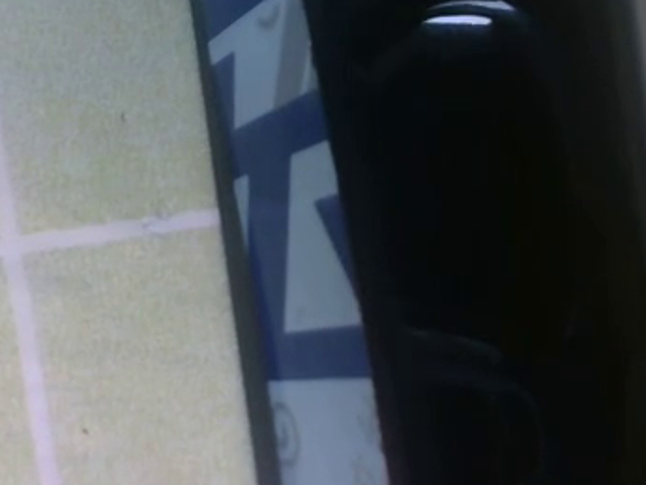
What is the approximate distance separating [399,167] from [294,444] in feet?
0.158

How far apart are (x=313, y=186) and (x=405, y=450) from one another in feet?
0.128

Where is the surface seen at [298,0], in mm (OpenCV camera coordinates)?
(-3, -35, 161)

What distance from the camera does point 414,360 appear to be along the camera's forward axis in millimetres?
155

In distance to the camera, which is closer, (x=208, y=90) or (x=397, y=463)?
(x=397, y=463)

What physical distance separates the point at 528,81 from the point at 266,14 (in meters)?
0.041

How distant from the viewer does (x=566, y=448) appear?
0.481 feet

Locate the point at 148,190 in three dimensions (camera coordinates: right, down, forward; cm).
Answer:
(-2.8, -0.8, 17.8)

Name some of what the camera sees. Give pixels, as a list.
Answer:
- open glasses case [311, 328]

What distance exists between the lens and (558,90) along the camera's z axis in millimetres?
158

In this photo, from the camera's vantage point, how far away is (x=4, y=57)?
6.66 inches

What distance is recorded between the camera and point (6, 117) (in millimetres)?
169

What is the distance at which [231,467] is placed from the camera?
0.179m

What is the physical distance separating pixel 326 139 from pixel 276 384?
0.043m

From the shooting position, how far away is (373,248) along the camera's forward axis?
0.157 meters

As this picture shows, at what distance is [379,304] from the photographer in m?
0.156
